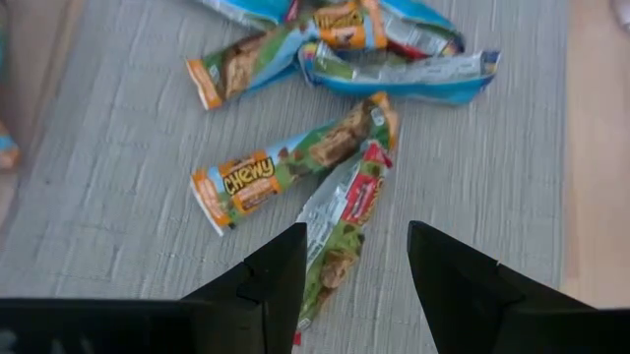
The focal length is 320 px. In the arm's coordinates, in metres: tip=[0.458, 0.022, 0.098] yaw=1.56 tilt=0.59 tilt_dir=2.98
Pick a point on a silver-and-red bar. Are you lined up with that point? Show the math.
Silver-and-red bar: pixel (345, 221)
Going straight down, the gripper lands at: (319, 244)
Offset right in the picture ≈ 0.015 m
Offset up in the picture ≈ 0.013 m
Picture right, in the arm's axes = (cos(yaw), sin(yaw)) = (cos(1.56), sin(1.56)) = (0.011, 1.000)
Picture up, in the arm's axes = (-sin(yaw), cos(yaw)) = (-1.000, 0.011)
Move = offset right × picture right + offset up × picture up = 0.015 × (0.011, 1.000) + 0.013 × (-1.000, 0.011) = (-0.013, 0.015) m
Goal = tip + move = (0.458, 0.022) + (-0.013, 0.015) = (0.445, 0.037) m
Length of the move = √((-0.013)² + 0.015²) = 0.01985 m
Lined up (within 0.02 m)? 0.01985 < 0.02, so yes
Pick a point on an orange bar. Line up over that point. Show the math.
Orange bar: pixel (286, 167)
Going straight down, the gripper lands at: (319, 244)
Offset right in the picture ≈ -0.021 m
Offset up in the picture ≈ 0.045 m
Picture right, in the arm's axes = (cos(yaw), sin(yaw)) = (cos(1.56), sin(1.56)) = (0.011, 1.000)
Picture up, in the arm's axes = (-sin(yaw), cos(yaw)) = (-1.000, 0.011)
Move = offset right × picture right + offset up × picture up = -0.021 × (0.011, 1.000) + 0.045 × (-1.000, 0.011) = (-0.045, -0.021) m
Goal = tip + move = (0.458, 0.022) + (-0.045, -0.021) = (0.413, 0.001) m
Length of the move = √((-0.045)² + (-0.021)²) = 0.050 m
Lined up to begin with (within 0.02 m)? 0.050 ≥ 0.02, so no
